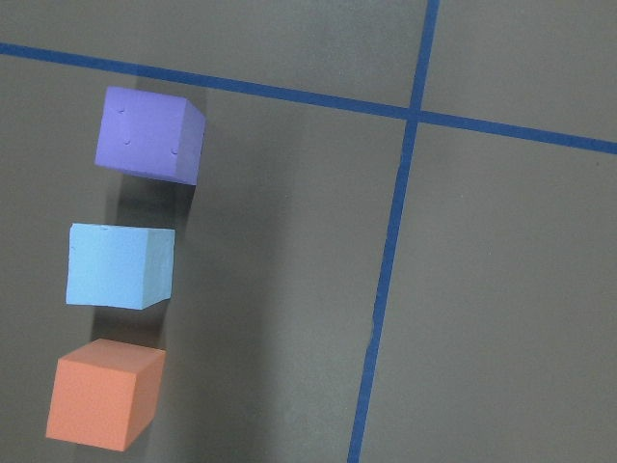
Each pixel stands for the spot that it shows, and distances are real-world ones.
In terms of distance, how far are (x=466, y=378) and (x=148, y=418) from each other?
27.6cm

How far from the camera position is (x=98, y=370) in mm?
327

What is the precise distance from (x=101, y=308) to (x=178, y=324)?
0.07 meters

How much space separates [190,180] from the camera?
373 mm

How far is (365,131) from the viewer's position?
1.285 ft

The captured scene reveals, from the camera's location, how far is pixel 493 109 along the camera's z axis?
390mm

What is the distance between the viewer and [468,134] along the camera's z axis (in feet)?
1.28

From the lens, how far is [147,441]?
39.5 cm

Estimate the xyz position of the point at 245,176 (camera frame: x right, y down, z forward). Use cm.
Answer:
(-5.6, -4.8, 39.3)

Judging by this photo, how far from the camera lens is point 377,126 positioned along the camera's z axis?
39.2 centimetres

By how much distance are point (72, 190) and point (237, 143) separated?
0.15 meters

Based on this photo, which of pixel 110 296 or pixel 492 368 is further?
pixel 492 368

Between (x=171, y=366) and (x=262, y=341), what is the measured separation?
0.08 meters

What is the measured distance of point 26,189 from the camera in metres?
0.39

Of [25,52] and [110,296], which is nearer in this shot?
[110,296]

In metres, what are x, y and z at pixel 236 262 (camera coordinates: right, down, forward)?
(-0.064, 0.029, 0.393)

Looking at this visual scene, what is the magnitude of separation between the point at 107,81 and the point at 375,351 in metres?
0.34

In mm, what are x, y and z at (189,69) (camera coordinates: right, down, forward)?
(-105, -141, 393)

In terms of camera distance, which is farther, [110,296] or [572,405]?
[572,405]

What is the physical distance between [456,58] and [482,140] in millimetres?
76

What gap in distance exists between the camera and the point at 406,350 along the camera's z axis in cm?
39.2
